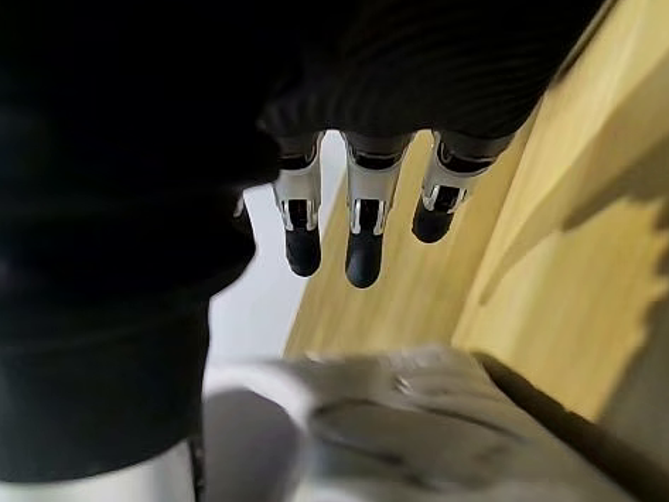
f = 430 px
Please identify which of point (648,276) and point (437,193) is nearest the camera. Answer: point (648,276)
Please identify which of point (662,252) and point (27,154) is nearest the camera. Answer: point (27,154)
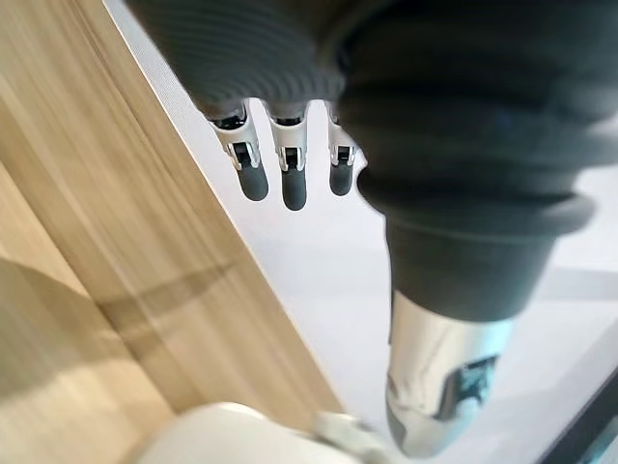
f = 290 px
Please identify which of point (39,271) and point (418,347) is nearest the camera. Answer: point (418,347)
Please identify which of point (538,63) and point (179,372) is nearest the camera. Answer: point (538,63)
